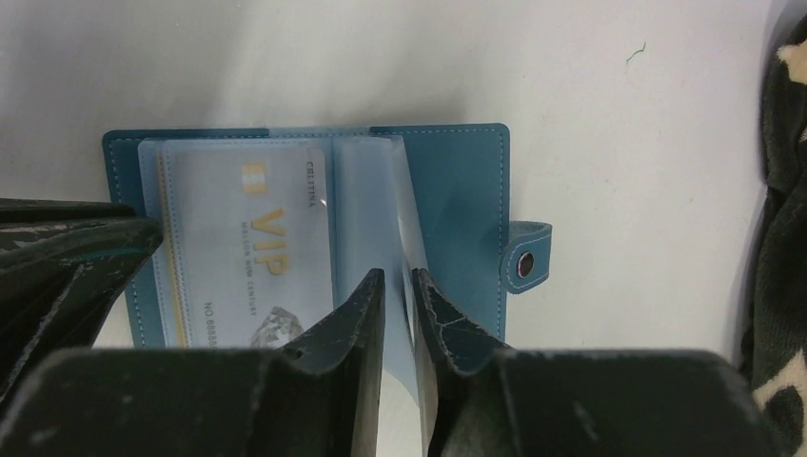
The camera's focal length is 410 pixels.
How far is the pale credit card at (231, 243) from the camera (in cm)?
15.2
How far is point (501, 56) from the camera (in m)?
0.20
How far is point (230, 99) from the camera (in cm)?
16.0
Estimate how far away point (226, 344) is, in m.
0.16
